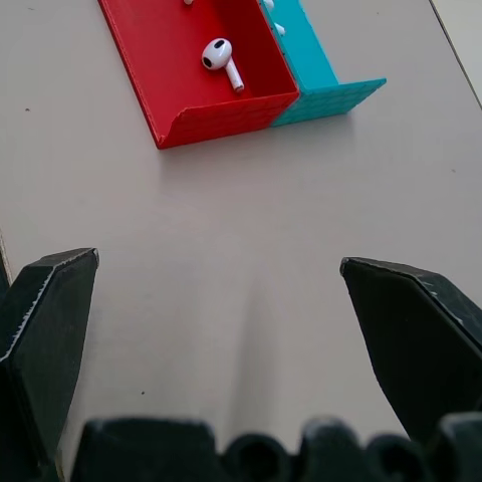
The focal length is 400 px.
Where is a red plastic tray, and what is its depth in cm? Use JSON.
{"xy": [175, 84], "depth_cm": 21.4}
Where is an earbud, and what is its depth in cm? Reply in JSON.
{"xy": [217, 54], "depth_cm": 21.6}
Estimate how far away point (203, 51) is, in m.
0.229
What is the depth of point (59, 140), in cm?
18.2
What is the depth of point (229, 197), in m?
0.206
